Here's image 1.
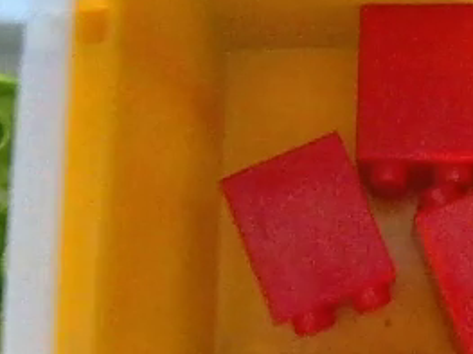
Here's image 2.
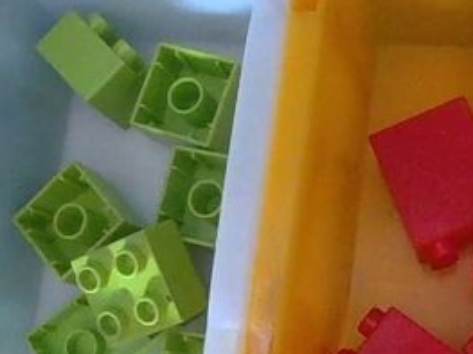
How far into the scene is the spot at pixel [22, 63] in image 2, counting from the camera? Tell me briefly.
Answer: Somewhere near 10.6 in.
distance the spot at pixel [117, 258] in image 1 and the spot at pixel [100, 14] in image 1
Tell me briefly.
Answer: ~1.8 in
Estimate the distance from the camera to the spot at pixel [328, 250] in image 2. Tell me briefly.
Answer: About 8.0 in.
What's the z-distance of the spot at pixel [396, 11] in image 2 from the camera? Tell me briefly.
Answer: 9.1 in from the camera.
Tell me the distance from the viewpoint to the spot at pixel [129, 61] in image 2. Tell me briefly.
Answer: 10.4 in, roughly.
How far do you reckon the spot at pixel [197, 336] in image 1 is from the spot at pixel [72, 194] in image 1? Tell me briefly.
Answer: About 2.5 in, straight-line.
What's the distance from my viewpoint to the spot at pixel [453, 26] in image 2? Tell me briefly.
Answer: 9.2 in.
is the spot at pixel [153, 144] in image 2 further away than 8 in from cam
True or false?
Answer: True.
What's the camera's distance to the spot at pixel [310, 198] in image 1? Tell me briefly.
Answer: Roughly 6.7 in from the viewpoint.
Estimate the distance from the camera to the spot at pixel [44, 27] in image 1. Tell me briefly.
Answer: Estimated at 5.7 in.
